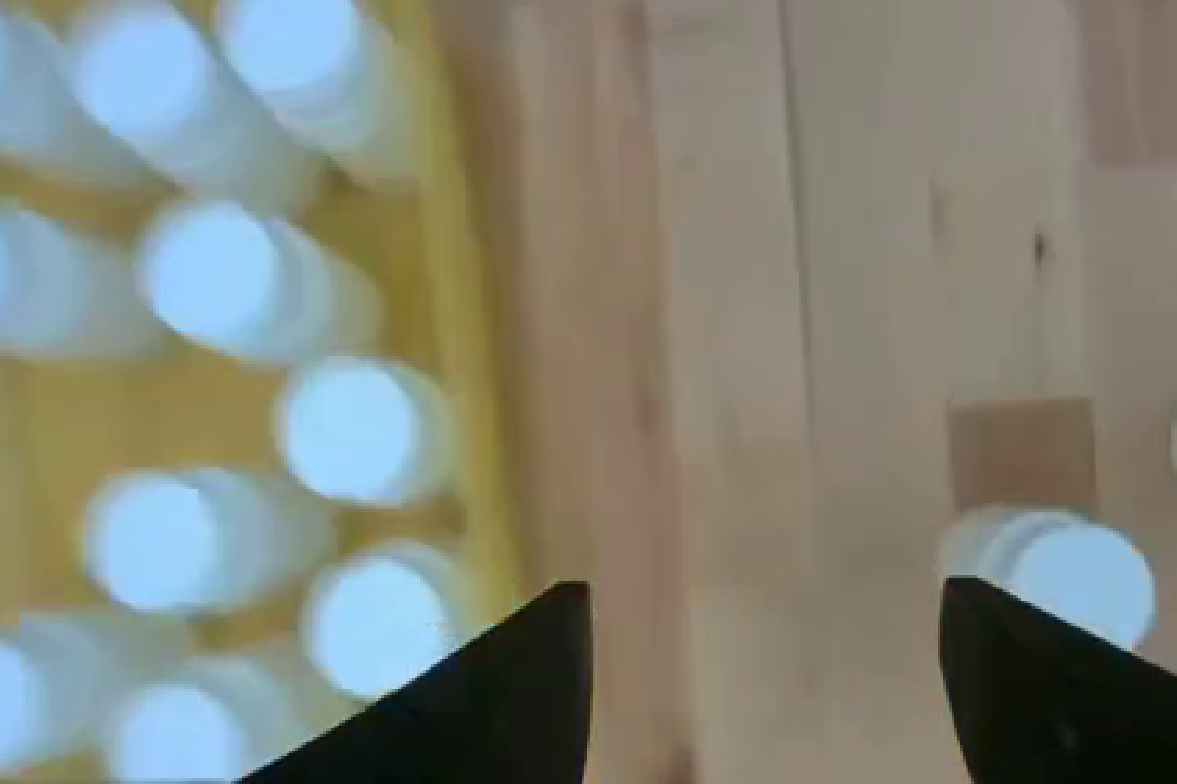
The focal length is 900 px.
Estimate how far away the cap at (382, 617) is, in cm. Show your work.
Physical size ≈ 3.8 cm
Opposite edges: (313, 664), (436, 582)
Size in pixels = sqrt((436 - 313)^2 + (664 - 582)^2) = 148 px
Depth = focal length * physical size / size in pixels = 900 * 3.8 / 148 = 23.1 cm
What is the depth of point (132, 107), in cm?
22.8
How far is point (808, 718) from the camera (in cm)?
29.1
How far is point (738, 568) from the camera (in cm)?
29.2
